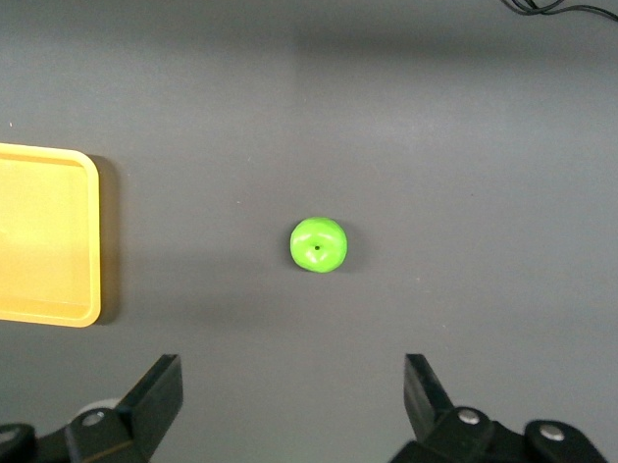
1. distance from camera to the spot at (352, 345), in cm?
~59.1cm
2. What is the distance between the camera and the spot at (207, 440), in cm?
~63.2cm
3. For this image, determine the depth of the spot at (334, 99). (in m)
~0.525m
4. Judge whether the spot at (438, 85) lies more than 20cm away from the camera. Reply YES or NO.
YES
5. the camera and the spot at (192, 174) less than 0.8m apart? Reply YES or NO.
YES
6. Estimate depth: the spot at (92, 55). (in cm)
~52.6cm
